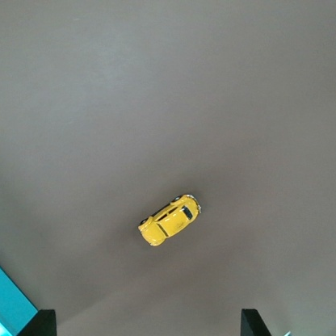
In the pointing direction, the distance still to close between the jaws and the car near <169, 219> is 33.7 centimetres.
